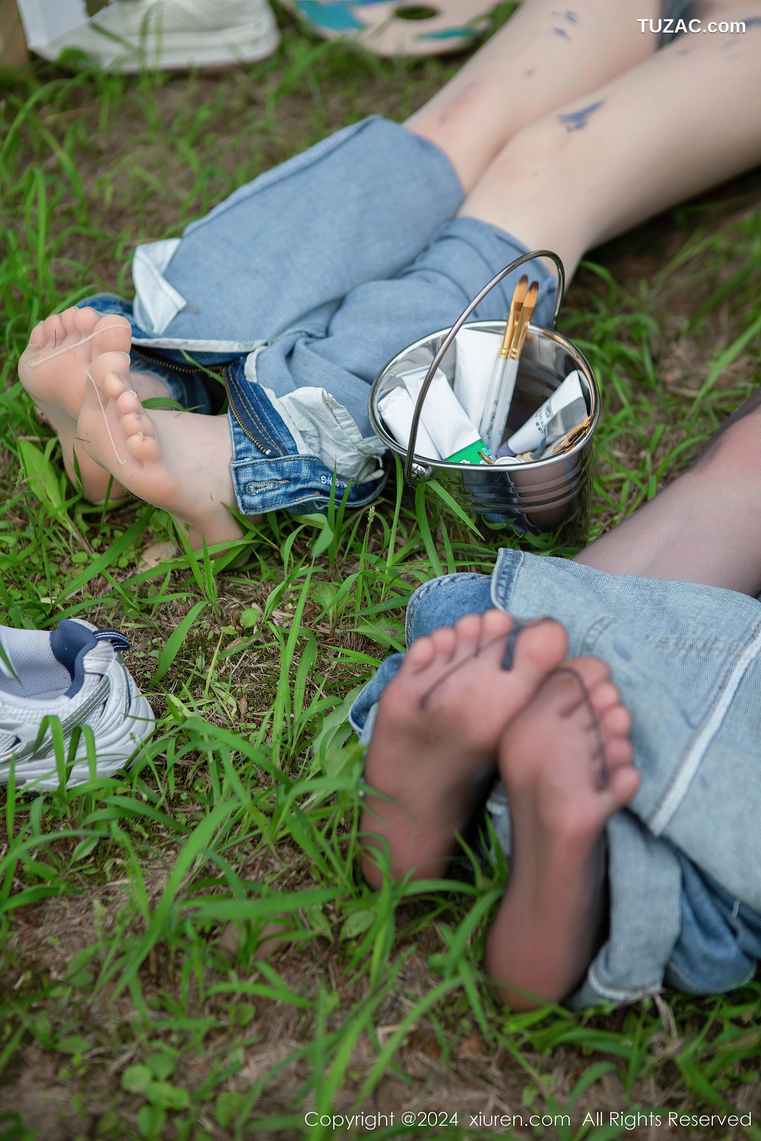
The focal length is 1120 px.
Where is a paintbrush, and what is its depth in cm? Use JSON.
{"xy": [511, 369], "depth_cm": 83.8}
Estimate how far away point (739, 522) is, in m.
0.761
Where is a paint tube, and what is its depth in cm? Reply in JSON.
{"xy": [473, 369], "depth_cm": 84.4}
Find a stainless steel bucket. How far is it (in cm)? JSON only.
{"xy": [507, 485], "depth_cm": 78.3}
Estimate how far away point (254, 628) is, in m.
0.851
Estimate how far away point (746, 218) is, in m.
1.130
